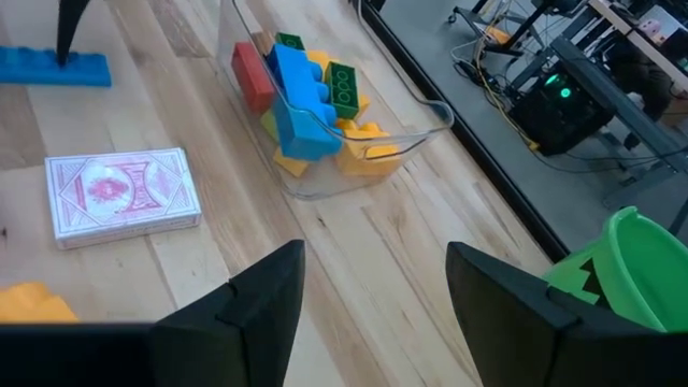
Suppose the white-and-red card pack gets nudged to the right in the picture; would it end up more centred?

yes

Scanning this photo from top to bottom, which do you reach first, the green brick @ (x=340, y=74) or the white-and-red card pack?

the green brick

In photo terms, if a rope tied to the white-and-red card pack is pulled rightwards, does the white-and-red card pack move toward the centre or away from the centre?

toward the centre

Moving at the same steady speed straight from the camera, which could the gripper reach first, the white-and-red card pack or the green brick @ (x=340, y=74)?

the white-and-red card pack

In a y-up frame laid over the photo, is the y component of the offset vector from the green brick @ (x=340, y=74) toward the white-and-red card pack positive or negative?

negative

